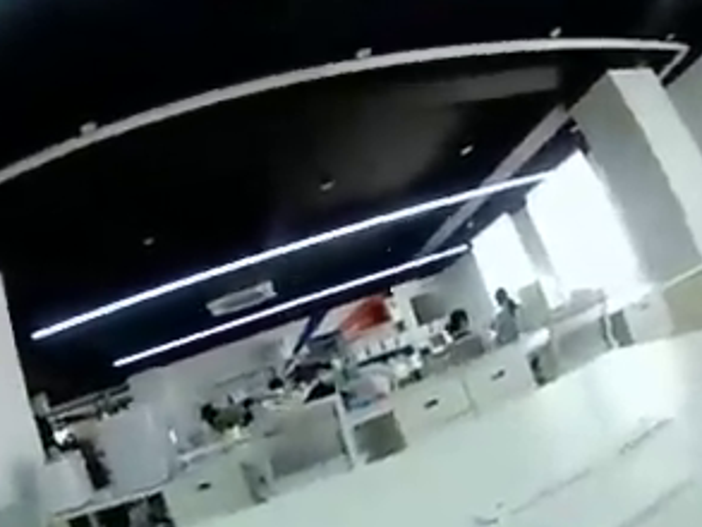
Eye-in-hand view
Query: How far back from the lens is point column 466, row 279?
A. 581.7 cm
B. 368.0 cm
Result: A
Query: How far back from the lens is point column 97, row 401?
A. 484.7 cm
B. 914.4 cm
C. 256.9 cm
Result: A
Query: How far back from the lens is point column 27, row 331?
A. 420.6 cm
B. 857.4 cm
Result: A
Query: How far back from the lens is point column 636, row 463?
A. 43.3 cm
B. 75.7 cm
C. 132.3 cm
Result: A
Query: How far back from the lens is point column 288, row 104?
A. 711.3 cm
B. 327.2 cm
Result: B
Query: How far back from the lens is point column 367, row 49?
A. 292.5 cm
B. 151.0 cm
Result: A
